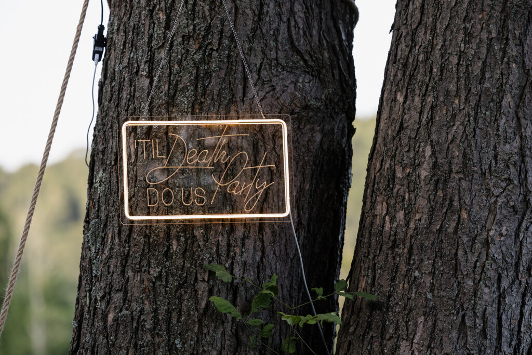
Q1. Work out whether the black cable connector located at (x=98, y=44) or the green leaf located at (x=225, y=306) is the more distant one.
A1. black cable connector

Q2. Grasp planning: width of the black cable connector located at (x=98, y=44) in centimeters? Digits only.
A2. 4

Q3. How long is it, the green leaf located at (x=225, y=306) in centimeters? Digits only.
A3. 10

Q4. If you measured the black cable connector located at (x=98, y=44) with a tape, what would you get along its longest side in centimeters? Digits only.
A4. 13

